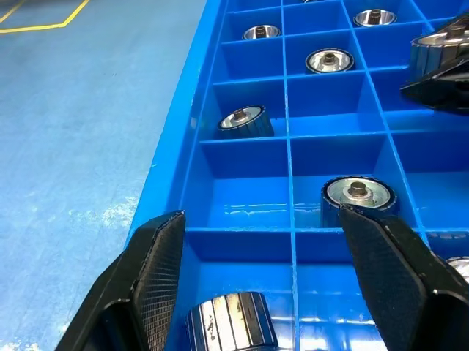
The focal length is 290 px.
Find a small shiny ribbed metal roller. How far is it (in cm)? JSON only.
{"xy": [231, 322], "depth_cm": 11.9}
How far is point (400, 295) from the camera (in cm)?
6.9
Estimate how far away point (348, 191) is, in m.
0.153
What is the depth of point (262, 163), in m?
0.181
